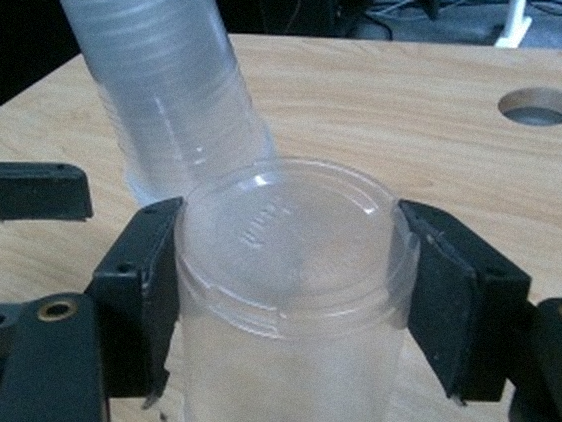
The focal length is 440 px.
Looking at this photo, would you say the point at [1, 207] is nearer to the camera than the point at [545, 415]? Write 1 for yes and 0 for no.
0
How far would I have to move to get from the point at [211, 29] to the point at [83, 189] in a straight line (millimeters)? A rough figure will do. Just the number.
83
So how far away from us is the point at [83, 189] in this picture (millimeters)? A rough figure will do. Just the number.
175
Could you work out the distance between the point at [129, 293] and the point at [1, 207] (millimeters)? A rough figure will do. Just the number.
138
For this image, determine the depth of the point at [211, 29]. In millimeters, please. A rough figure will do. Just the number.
155
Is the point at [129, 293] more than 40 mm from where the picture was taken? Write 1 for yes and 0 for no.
1
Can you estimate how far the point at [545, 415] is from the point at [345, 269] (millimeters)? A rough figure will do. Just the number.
38
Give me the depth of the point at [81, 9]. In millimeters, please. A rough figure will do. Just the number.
139
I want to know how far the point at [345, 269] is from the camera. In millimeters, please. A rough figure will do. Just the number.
87
